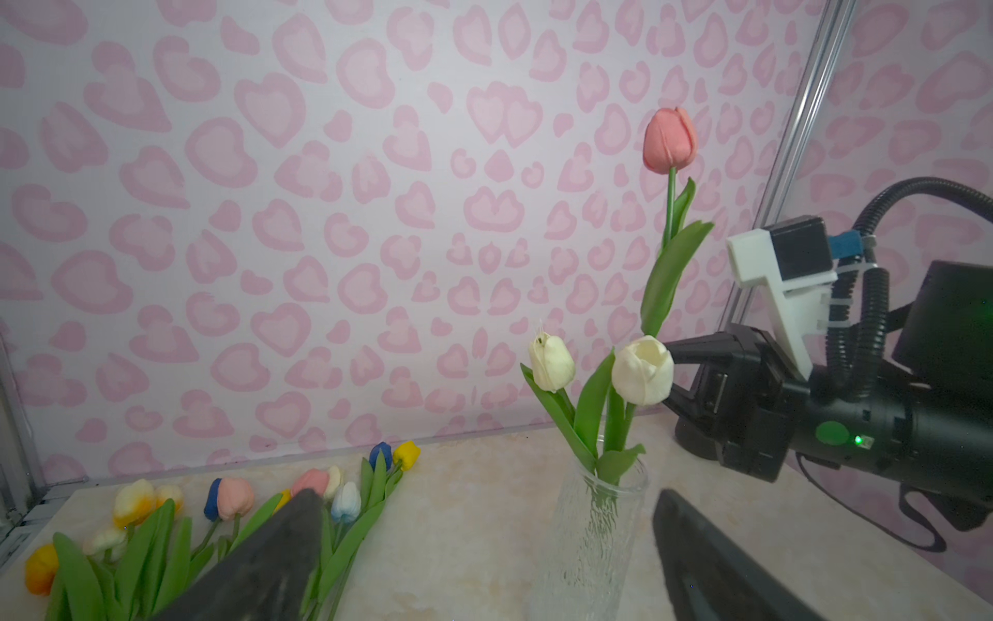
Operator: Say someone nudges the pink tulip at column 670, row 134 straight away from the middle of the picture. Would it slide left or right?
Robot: Right
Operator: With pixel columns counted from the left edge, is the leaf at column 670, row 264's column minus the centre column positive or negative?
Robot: Positive
